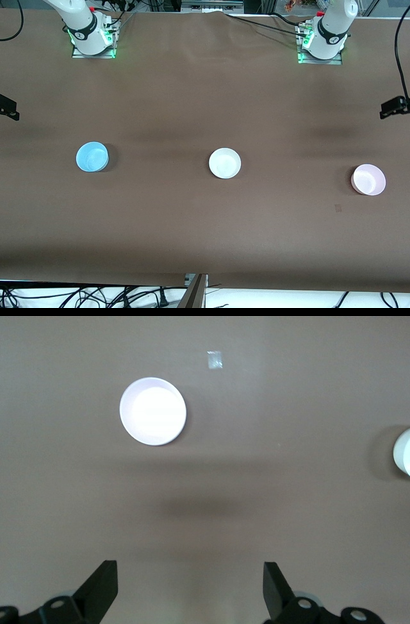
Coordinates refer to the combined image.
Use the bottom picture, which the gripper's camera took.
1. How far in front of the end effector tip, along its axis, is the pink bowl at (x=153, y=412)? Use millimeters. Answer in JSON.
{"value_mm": 337}
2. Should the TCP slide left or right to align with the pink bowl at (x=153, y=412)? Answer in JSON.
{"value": "left"}
